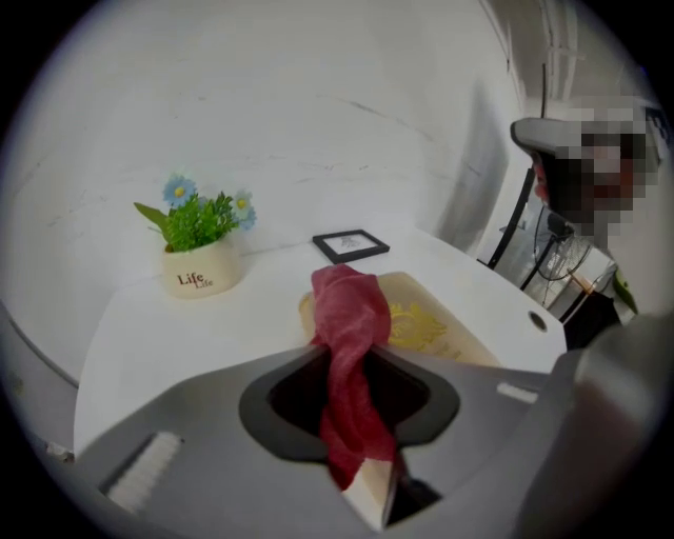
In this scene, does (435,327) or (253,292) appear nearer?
(435,327)

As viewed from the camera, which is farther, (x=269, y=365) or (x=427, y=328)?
(x=427, y=328)

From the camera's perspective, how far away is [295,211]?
0.316 m

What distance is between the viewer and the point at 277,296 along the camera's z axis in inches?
8.86

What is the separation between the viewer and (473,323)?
8.15 inches

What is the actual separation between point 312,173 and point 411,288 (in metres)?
0.279

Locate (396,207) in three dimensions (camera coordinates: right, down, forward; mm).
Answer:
(183, -190, 470)

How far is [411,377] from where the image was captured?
0.200 ft

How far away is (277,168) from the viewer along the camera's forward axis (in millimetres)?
250

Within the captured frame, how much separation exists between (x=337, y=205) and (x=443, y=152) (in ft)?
1.557

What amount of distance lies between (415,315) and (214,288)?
10.92 inches

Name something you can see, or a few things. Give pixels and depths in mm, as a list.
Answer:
- cloth (347,316): 109 mm

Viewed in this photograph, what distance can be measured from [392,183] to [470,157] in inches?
22.81

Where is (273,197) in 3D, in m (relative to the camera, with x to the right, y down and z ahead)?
(-0.125, -0.135, 0.276)

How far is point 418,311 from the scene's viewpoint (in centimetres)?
16.8

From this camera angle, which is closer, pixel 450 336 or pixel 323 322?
pixel 323 322

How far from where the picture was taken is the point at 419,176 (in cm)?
44.4

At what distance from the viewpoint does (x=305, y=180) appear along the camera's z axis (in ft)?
0.954
